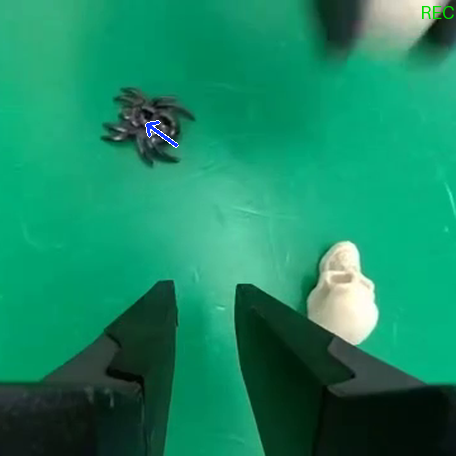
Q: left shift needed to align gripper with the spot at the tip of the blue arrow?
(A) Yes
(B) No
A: A
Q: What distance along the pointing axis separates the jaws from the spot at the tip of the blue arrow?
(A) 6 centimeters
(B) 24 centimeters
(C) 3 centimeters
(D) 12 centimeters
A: A
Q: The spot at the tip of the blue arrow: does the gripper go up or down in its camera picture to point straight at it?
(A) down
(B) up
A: B
